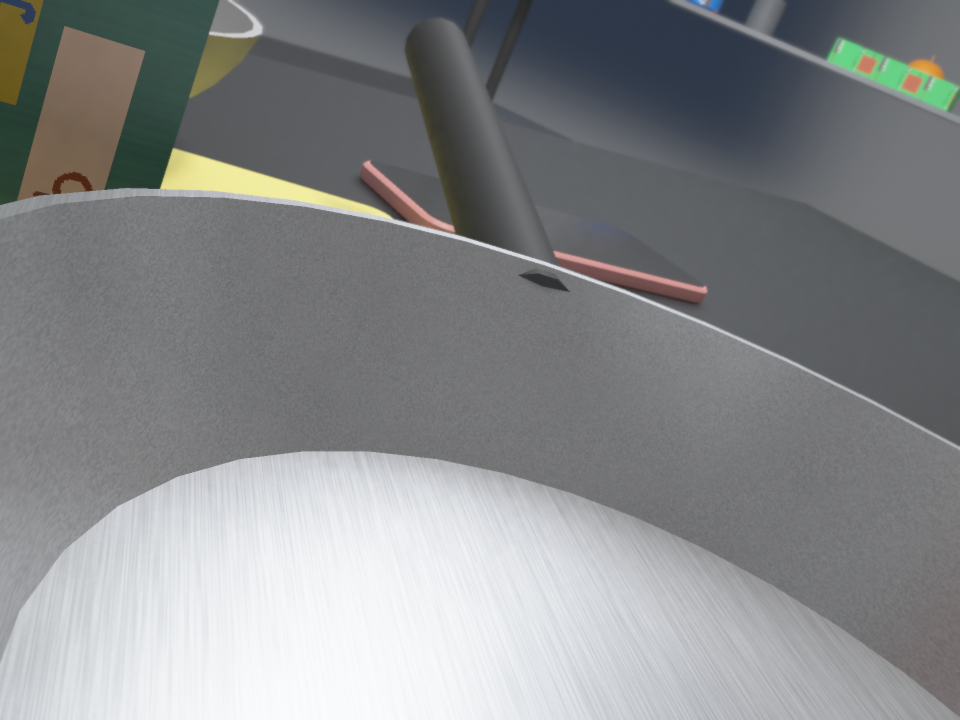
(1) How far do you reckon the spot at pixel <102, 603> is from the spot at pixel <26, 500>? (Unit: cm)
Solution: ~1.7 cm
(2) Depth estimate for the spot at pixel <503, 435>, please. (Unit: cm)
Solution: ~25.0 cm
(3) What's the camera-distance offset of the spot at pixel <509, 117> beyond the spot at pixel <102, 603>? (Unit: cm)
Solution: ~175.6 cm
(4) Tell me the distance from the viewpoint to the spot at pixel <758, 718>. (Unit: cm)
Solution: ~19.7 cm
(5) Determine whether the spot at pixel <787, 507> is positioned at a distance of less than 40 cm from the camera. True or false?
Solution: True
